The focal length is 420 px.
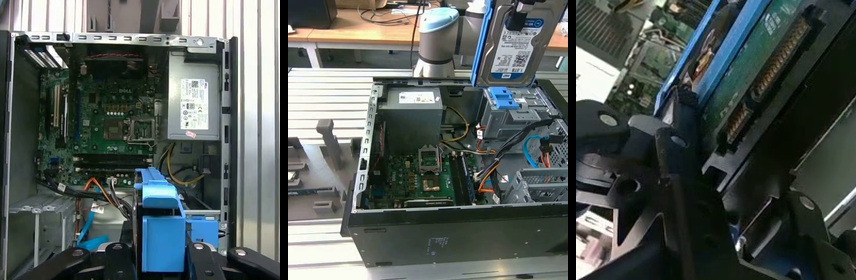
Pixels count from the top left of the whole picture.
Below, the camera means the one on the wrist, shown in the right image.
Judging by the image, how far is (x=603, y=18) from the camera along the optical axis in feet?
1.339

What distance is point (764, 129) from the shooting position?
0.126m

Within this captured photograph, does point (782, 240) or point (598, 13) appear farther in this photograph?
point (598, 13)

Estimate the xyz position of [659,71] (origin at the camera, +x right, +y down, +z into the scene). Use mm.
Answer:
(-66, -78, 489)

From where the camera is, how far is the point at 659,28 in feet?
1.525

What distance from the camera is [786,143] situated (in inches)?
5.03

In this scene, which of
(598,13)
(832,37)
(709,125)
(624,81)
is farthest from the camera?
(624,81)

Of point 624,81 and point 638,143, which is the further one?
point 624,81

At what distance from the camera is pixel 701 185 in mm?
97

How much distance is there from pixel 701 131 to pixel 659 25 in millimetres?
351

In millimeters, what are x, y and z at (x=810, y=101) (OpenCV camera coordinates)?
(27, -11, 122)

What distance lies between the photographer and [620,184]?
10.8 centimetres

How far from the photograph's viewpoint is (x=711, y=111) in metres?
0.145

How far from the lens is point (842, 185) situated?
421mm

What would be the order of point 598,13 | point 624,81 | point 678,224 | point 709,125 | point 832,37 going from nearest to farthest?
point 678,224 < point 832,37 < point 709,125 < point 598,13 < point 624,81

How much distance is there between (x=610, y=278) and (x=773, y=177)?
7.2 centimetres

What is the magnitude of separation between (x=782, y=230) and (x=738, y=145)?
0.028 m

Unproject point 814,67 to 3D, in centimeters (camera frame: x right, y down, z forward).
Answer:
(2.7, -2.0, 11.8)

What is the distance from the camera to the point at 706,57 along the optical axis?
0.591 feet

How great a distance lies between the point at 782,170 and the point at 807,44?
3.9 cm

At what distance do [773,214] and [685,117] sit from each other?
4.3 cm

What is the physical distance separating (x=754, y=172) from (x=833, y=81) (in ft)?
0.117

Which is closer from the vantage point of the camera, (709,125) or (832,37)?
(832,37)
